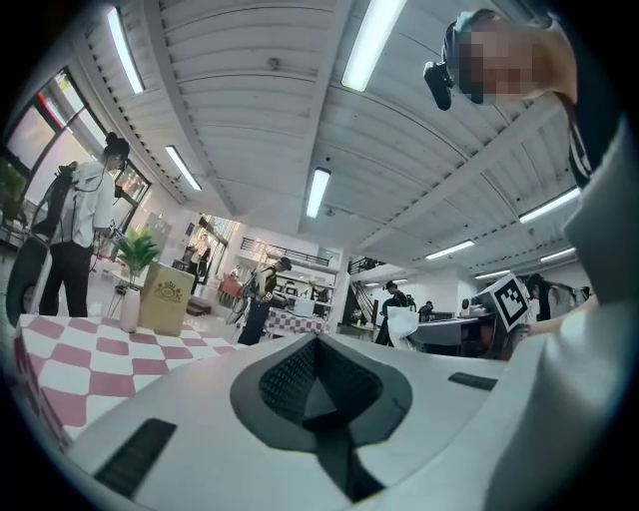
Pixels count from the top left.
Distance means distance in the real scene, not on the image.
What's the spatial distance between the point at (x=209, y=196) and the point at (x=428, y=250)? The real-world distance between the point at (x=209, y=196) and the point at (x=428, y=250) is approximately 609 cm.
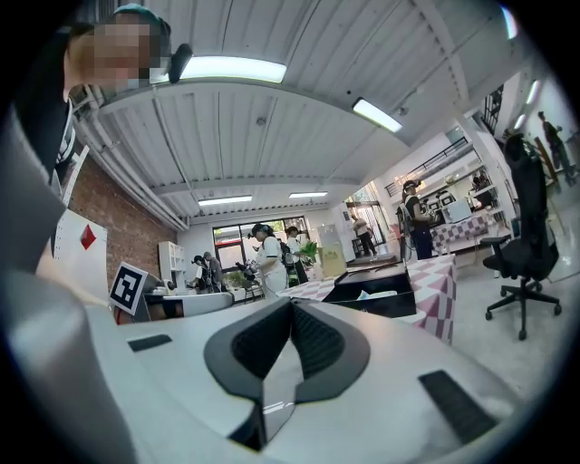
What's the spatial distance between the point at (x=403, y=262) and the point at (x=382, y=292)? The real-world distance between the point at (x=403, y=262) and the point at (x=382, y=292) is approximately 15 cm.
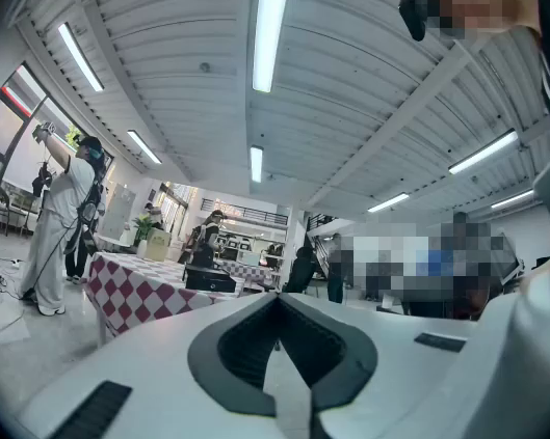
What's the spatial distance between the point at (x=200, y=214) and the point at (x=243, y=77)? The real-world distance between the point at (x=200, y=214) and the point at (x=243, y=77) is approximately 480 cm.
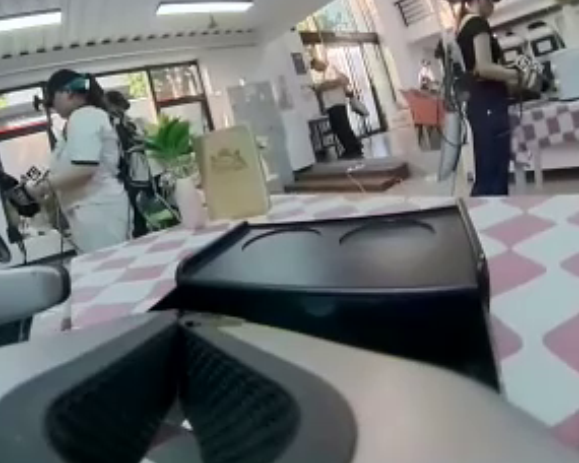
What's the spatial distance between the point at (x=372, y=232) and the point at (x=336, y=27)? The real-world distance between the point at (x=372, y=232) and the point at (x=336, y=27) is approximately 540 cm.
